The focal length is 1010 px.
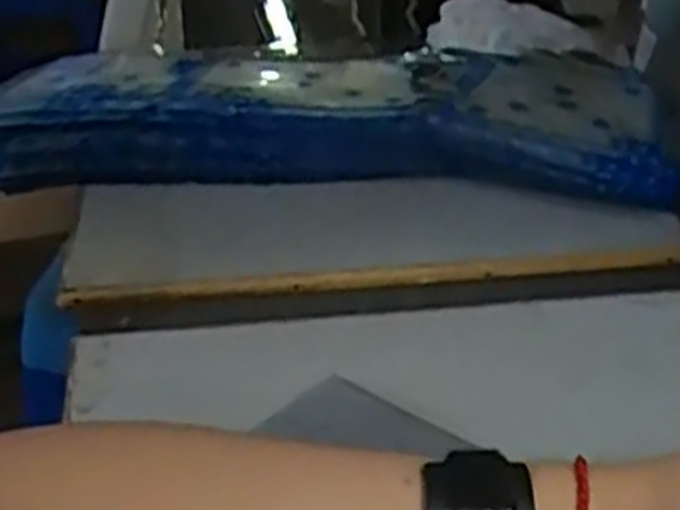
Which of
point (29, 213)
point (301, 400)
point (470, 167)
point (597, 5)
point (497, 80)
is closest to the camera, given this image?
point (301, 400)

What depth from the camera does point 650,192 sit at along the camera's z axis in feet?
2.049

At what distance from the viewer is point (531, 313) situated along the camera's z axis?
54.9 centimetres

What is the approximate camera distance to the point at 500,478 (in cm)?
33.7

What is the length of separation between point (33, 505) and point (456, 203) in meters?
0.401

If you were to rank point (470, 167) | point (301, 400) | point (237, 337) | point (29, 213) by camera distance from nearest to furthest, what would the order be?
point (301, 400), point (237, 337), point (470, 167), point (29, 213)

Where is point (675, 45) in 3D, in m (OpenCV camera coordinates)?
(0.246, -0.154, 0.736)

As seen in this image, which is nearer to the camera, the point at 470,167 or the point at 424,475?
the point at 424,475

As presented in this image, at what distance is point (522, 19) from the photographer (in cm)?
89.3

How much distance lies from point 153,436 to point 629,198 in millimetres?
375

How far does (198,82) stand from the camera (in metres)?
0.695

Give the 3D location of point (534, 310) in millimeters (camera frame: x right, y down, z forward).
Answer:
(108, 31, 555)

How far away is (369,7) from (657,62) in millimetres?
1361

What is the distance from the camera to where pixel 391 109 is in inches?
26.36

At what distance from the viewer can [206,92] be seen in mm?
677

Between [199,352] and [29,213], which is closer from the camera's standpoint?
[199,352]

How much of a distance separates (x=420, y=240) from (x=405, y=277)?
0.324ft

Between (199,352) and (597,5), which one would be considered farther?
(597,5)

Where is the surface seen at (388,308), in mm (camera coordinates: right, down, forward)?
(28, 30, 573)

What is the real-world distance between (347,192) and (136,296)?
18.4 centimetres

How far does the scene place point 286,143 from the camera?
2.146ft

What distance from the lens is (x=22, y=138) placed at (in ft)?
2.154

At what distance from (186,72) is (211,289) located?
208mm
